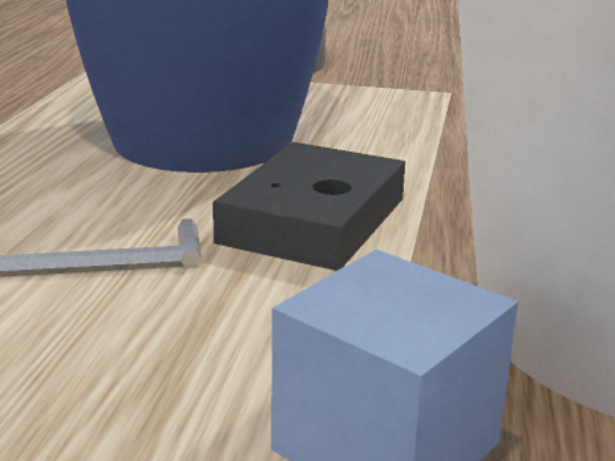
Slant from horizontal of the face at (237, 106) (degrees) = 76
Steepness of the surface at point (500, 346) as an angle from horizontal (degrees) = 90
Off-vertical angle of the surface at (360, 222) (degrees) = 0
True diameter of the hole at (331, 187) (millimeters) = 16
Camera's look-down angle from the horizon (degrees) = 26
